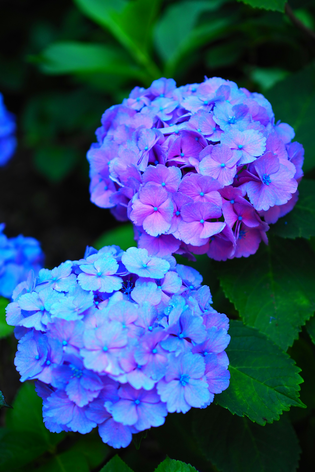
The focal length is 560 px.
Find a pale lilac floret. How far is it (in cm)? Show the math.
Position in the image: (184, 384)
Opposite edges: (178, 412), (191, 353)
Size in pixels = √((191 − 178)² + (412 − 353)²) = 60 px
Physical size ≈ 4.0 cm
Depth = focal length × physical size / size in pixels = 560 × 4.0 / 60 = 37.3 cm
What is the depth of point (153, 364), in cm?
36.9
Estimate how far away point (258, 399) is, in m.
0.421
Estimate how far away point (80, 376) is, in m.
0.370
